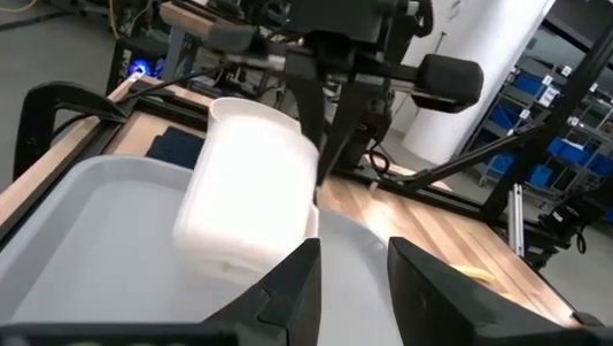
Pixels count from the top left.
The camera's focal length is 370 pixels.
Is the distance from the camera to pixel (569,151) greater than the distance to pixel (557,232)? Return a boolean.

True

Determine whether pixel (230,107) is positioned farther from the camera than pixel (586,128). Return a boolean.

False

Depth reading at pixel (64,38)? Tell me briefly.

Depth: 3209mm.

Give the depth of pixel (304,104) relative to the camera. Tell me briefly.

Depth: 257mm.

